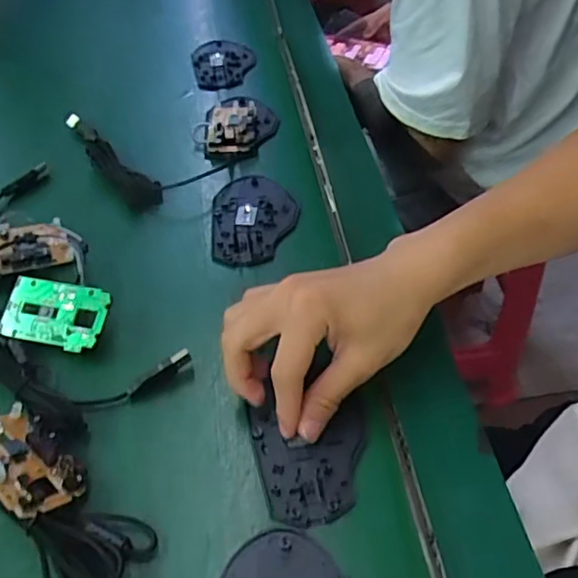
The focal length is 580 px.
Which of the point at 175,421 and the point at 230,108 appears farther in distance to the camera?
the point at 230,108

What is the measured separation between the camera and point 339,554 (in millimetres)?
315

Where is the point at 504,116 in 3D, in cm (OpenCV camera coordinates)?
(26.0, -20.9, 70.0)

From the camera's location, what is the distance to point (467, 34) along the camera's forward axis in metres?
0.583

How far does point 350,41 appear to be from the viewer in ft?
3.386

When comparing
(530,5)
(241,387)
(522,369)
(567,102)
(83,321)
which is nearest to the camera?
(241,387)

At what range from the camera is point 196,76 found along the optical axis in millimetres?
710

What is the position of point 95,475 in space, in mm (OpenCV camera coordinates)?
(-116, 112, 348)

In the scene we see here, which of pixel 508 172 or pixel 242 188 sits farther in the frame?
pixel 508 172

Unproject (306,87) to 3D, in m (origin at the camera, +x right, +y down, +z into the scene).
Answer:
(0.019, -0.230, 0.660)

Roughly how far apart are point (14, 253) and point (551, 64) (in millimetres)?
598

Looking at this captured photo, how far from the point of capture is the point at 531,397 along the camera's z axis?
126.9 centimetres

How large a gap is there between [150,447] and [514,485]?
28.4cm

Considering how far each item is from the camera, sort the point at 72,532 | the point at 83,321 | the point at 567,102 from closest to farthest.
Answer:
the point at 72,532 → the point at 83,321 → the point at 567,102

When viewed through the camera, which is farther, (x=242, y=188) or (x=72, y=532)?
(x=242, y=188)

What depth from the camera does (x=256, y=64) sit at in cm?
69.7

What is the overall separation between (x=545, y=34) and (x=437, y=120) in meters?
0.149

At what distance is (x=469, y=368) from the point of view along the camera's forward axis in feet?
3.858

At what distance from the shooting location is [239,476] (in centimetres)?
34.7

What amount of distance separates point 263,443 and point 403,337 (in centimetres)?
10.9

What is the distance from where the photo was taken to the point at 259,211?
20.12 inches

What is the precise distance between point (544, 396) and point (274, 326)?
1.106 metres

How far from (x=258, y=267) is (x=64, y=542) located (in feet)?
0.792
